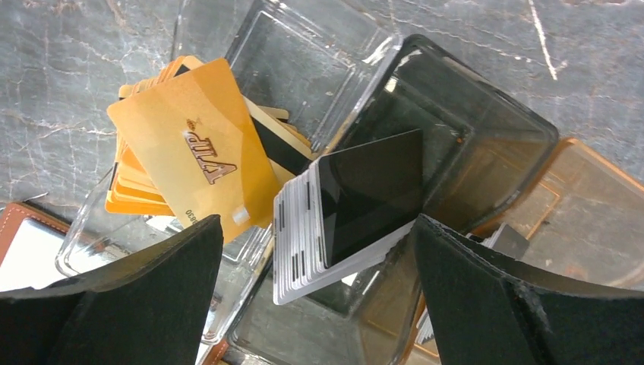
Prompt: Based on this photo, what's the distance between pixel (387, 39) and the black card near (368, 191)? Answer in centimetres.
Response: 9.1 centimetres

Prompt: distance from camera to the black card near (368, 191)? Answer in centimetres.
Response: 16.3 centimetres

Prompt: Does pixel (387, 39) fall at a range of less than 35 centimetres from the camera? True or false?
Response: true

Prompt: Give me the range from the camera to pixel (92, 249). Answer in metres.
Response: 0.207 metres

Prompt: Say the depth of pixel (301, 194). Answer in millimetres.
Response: 147 millimetres

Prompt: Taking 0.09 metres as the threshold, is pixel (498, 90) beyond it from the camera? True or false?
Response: true

